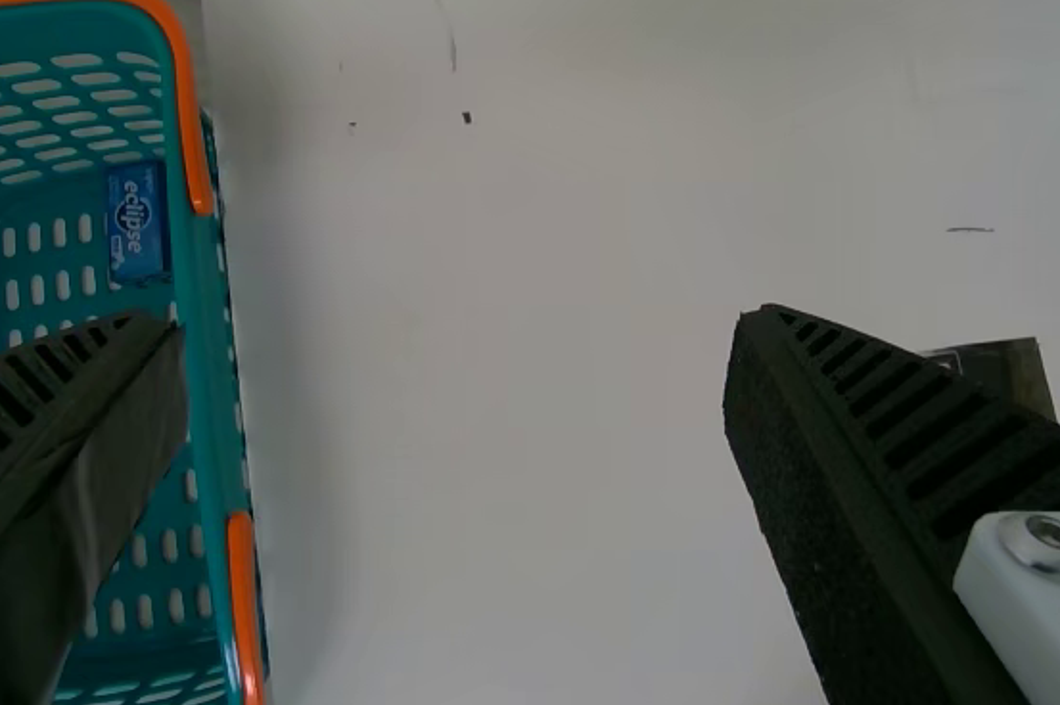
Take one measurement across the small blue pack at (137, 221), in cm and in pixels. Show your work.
True size ~ 7.9 cm
Edge pixels: (135, 166), (141, 283)
Size in the image = sqrt((141 - 135)**2 + (283 - 166)**2) = 117 px
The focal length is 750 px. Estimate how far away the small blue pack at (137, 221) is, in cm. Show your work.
Distance = focal length * true size / size in the image = 750 * 7.9 / 117 = 50.6 cm
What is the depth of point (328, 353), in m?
0.359
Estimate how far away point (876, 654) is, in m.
0.070
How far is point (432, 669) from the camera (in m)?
0.335
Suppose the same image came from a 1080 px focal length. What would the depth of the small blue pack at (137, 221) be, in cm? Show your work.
Distance = focal length * true size / size in the image = 1080 * 7.9 / 117 = 72.9 cm
